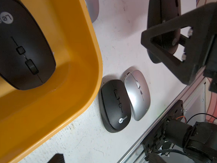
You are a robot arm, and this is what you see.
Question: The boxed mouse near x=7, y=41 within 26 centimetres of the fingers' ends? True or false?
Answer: True

